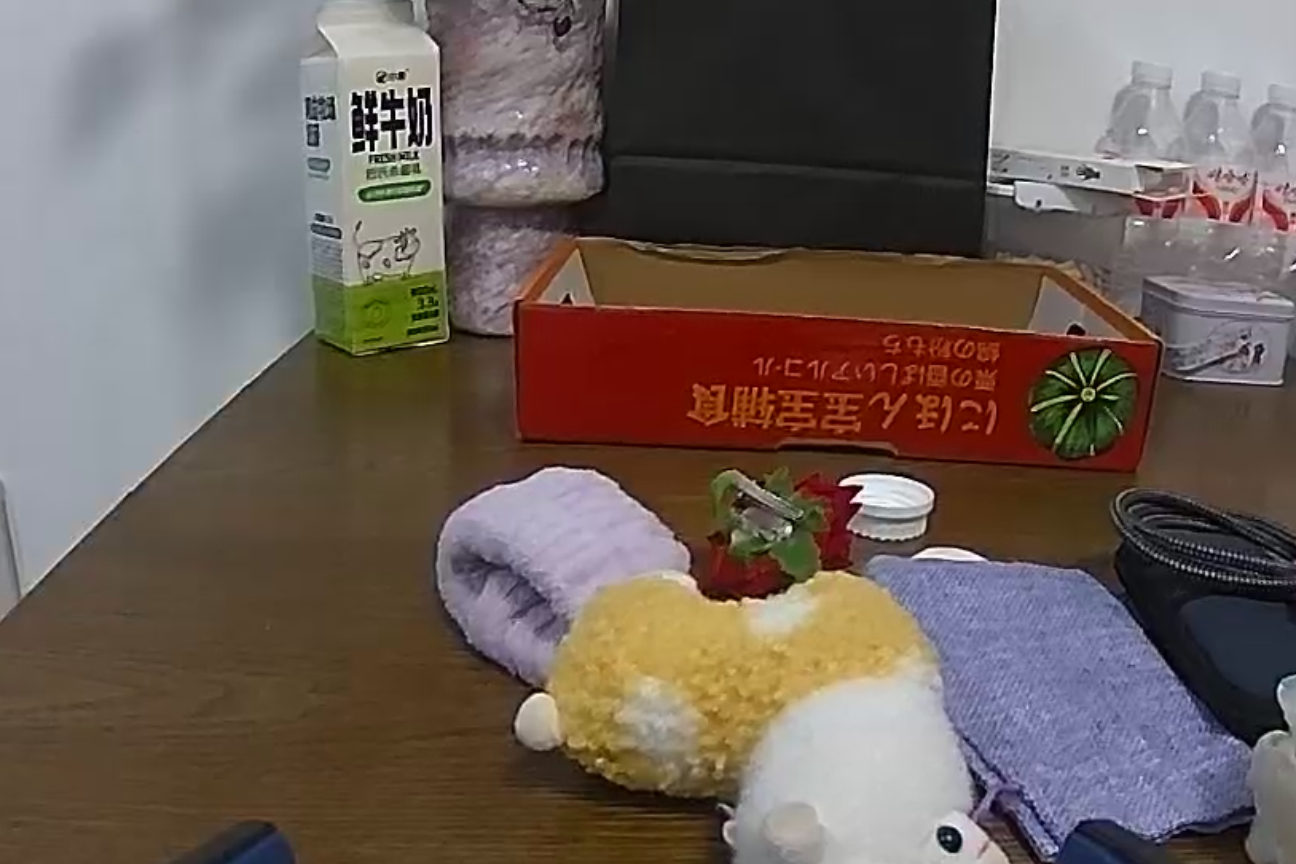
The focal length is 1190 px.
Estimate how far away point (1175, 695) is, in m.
0.359
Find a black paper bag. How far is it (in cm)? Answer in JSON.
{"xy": [812, 67], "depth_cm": 74.1}
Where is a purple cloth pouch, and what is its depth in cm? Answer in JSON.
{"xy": [1051, 697], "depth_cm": 35.1}
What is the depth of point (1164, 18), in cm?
82.0
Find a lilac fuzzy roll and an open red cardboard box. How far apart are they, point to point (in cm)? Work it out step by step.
Lilac fuzzy roll: at (533, 569), depth: about 35.9 cm
Open red cardboard box: at (836, 370), depth: about 57.2 cm
Offset in the image plane: about 15.1 cm
Depth offset = 57.2 - 35.9 = 21.3 cm
Straight-line distance = sqrt(offset in the image plane^2 + depth offset^2) = sqrt(15.1^2 + 21.3^2) = 26.1 cm
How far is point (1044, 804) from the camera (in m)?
0.304
